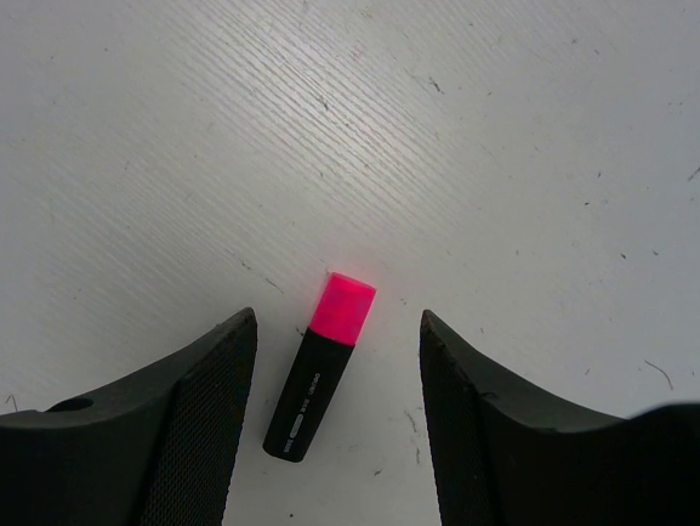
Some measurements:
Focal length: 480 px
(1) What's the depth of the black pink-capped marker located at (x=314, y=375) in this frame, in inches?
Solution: 9.9 in
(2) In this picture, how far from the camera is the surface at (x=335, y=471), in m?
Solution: 0.273 m
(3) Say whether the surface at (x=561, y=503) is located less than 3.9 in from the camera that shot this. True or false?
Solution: True
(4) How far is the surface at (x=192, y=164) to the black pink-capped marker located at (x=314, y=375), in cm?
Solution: 12.6 cm
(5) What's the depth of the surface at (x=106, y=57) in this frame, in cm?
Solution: 23.3 cm
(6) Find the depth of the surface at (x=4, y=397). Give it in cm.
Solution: 24.4 cm
